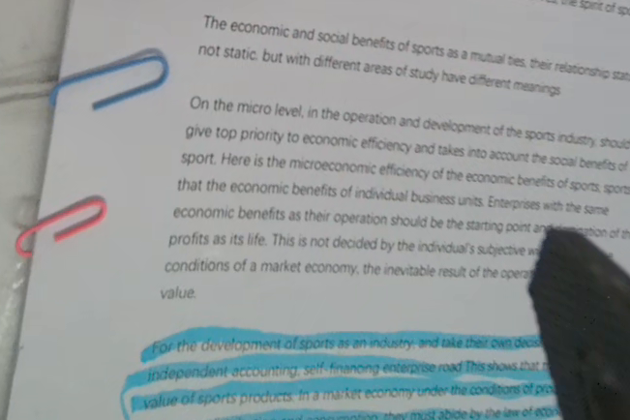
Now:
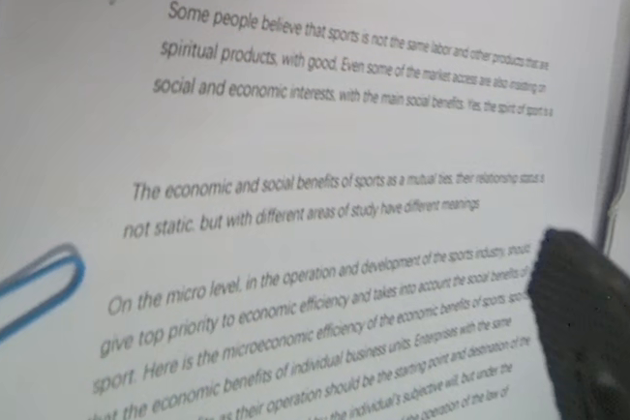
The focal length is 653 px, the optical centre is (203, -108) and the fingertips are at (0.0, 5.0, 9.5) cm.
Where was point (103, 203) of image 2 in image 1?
[179, 24]
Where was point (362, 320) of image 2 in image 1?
[427, 169]
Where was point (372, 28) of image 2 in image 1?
out of view
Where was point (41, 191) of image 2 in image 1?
[133, 6]
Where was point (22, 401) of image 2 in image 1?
[130, 152]
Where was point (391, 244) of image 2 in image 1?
[456, 110]
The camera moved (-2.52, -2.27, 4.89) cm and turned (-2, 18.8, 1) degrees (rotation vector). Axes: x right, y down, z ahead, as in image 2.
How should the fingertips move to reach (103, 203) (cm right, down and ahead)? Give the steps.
In image 1: (179, 24)
Lens distortion: small
Corrected for the turn = (179, 24) rotated by (2, -18.8, -1) degrees = (-43, 11)
Parallax in y = 11 - 203 = -192 px
Pixels from centre = 11 - (-108) = 119 px
Depth = (focal length · move down - pixels from centre · move ahead) / parallax = (653 · (-2.27) - 119 · 4.89) / (-192) = (-1482.31 - 581.91) / (-192) = -2064.22 / (-192) = 10.8 cm
Right of the camera ≈ -1.7 cm
Down from the camera ≈ 4.8 cm
From the fingertips = (right, down, depth) - fingertips = (-1.7, 4.8, 10.8) - (0.0, 5.0, 9.5) = (-1.7, -0.2, 1.3) cm
Between the fingers? maybe
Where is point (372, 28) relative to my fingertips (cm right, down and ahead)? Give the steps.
In image 1: out of view, so can't triangulate
Estimated depth ≈ 15.4 cm
Right of the camera ≈ 4.0 cm
Down from the camera ≈ 3.0 cm
From the fingertips = (right, down, depth) - fingertips = (4.0, 3.0, 15.4) - (0.0, 5.0, 9.5) = (4.0, -2.0, 5.9) cm
Between the fingers? no
